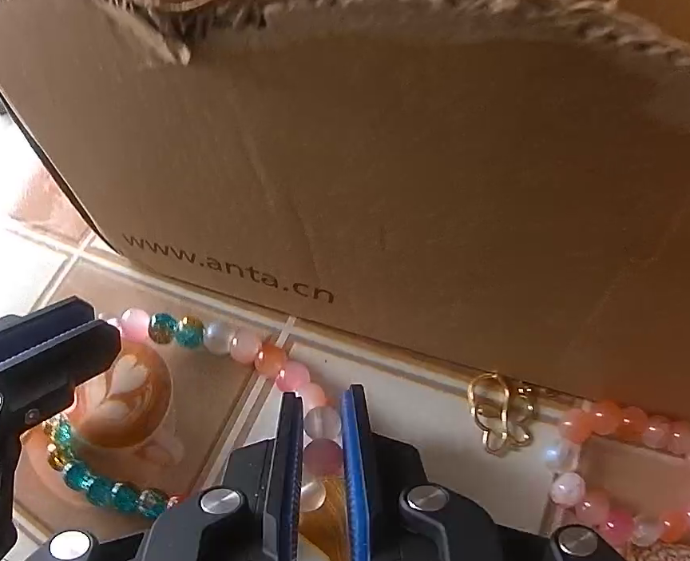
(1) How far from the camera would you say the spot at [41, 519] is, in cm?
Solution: 12.1 centimeters
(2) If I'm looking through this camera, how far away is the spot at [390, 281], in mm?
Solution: 118 millimeters
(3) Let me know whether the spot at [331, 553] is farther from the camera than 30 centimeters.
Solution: No
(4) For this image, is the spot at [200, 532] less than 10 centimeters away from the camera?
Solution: Yes
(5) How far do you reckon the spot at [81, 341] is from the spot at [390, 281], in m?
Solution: 0.083 meters
